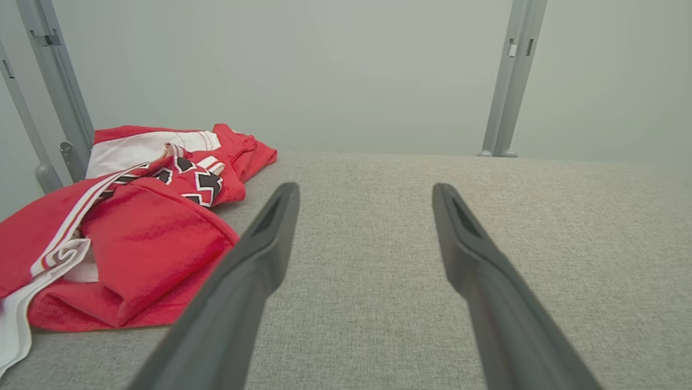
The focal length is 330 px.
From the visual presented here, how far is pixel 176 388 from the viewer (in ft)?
0.181

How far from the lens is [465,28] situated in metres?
0.660

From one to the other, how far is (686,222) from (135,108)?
99.9cm

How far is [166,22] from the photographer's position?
2.208 ft

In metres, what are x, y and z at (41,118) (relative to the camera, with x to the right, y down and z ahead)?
(-0.663, -0.166, 0.702)

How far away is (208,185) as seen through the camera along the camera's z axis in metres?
0.319

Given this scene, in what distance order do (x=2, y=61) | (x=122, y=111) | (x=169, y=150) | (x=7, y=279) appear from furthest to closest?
(x=122, y=111)
(x=2, y=61)
(x=169, y=150)
(x=7, y=279)

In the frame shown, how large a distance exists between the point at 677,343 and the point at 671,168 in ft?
1.260

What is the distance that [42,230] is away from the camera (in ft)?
0.885

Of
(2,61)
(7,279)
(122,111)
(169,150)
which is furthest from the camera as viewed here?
(122,111)

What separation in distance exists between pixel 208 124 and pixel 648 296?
2.707ft

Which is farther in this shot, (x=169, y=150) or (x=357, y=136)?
(x=357, y=136)

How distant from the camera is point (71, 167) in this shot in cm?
79.6

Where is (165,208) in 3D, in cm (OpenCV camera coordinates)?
(-14.4, 1.1, 26.6)

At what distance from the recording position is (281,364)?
0.214m

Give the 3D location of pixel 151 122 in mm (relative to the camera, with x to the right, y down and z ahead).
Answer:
(-469, -176, 794)

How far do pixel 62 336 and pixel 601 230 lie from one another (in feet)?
1.502

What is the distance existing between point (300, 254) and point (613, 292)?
0.829 ft

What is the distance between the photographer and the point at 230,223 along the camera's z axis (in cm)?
33.1

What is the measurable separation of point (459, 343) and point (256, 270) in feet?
0.634

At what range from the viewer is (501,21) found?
651 millimetres

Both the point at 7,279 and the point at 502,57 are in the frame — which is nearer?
the point at 7,279

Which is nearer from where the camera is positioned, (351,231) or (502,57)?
(351,231)
